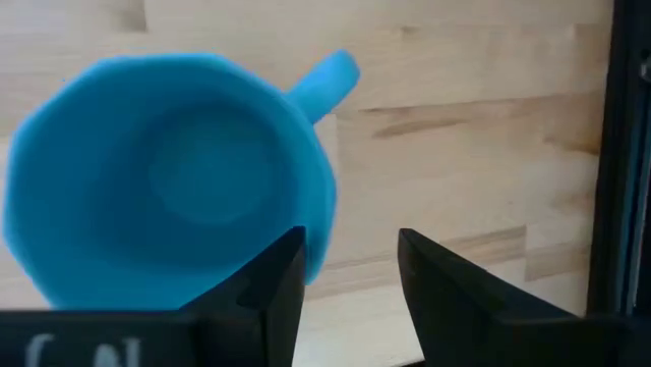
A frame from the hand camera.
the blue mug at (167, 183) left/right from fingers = Left by 0.100 m.
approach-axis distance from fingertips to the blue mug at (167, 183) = 0.076 m.
